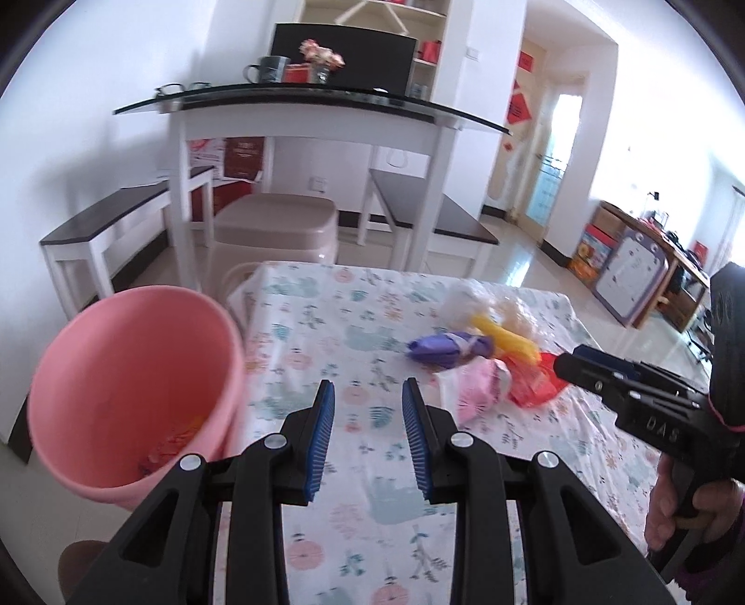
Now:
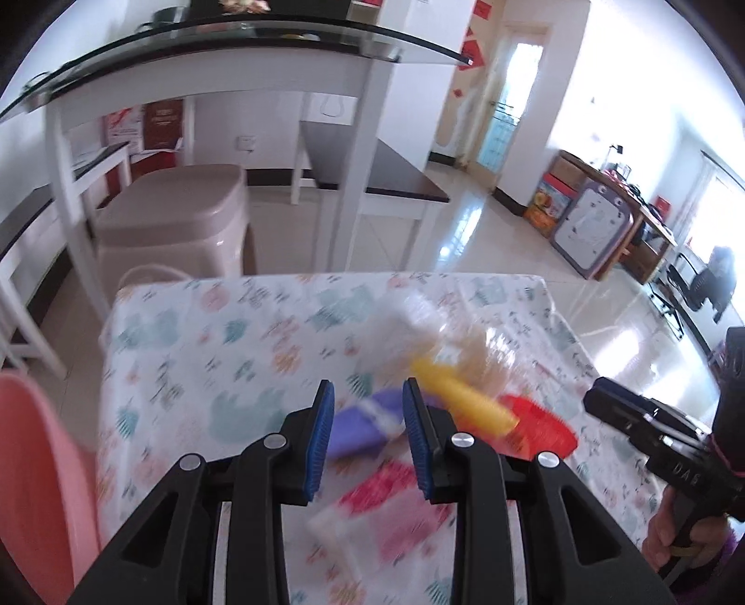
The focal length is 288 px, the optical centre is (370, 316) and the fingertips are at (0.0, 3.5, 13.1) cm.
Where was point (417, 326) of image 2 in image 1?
[476, 296]
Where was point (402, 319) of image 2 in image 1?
[466, 291]
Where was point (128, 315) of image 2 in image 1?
[277, 276]
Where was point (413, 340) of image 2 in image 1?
[473, 304]
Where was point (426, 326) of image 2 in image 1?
[481, 297]
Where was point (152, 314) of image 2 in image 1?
[296, 278]
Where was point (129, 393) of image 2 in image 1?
[281, 317]
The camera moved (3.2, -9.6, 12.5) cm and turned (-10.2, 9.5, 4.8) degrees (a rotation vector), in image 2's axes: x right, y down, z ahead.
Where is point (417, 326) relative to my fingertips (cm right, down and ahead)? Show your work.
Match in image 1: (476, 296)
Lens distortion: small
With the camera's turn undone = (476, 296) rotated by (10.2, -9.5, -4.8) degrees = (423, 239)
Parallax in y = 239 - 326 = -87 px
Pixels from centre = 239 - 316 = -77 px
Depth = (focal length × move down - pixels from centre × move ahead) / parallax = (288 × (-9.6) - (-77) × 12.5) / (-87) = (-2764.8 - (-962.5)) / (-87) = -1802.3 / (-87) = 20.7 cm
Right of the camera = (x - centre x) × depth / focal length = (417 - 370) × 20.7 / 288 = 3.4 cm
Down from the camera = (y - centre y) × depth / focal length = (326 - 316) × 20.7 / 288 = 0.7 cm
From the fingertips = (right, down, depth) - fingertips = (3.4, 0.7, 20.7) - (0.0, 3.5, 13.1) = (3.4, -2.8, 7.6) cm
Between the fingers? no
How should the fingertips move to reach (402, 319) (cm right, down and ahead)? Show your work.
Match in image 1: (466, 291)
Lens distortion: small
With the camera's turn undone = (466, 291) rotated by (10.2, -9.5, -4.8) degrees = (413, 234)
Parallax in y = 234 - 319 = -85 px
Pixels from centre = 234 - 316 = -82 px
Depth = (focal length × move down - pixels from centre × move ahead) / parallax = (288 × (-9.6) - (-82) × 12.5) / (-85) = (-2764.8 - (-1025)) / (-85) = -1739.8 / (-85) = 20.5 cm
Right of the camera = (x - centre x) × depth / focal length = (402 - 370) × 20.5 / 288 = 2.3 cm
Down from the camera = (y - centre y) × depth / focal length = (319 - 316) × 20.5 / 288 = 0.2 cm
From the fingertips = (right, down, depth) - fingertips = (2.3, 0.2, 20.5) - (0.0, 3.5, 13.1) = (2.3, -3.3, 7.4) cm
Between the fingers? no
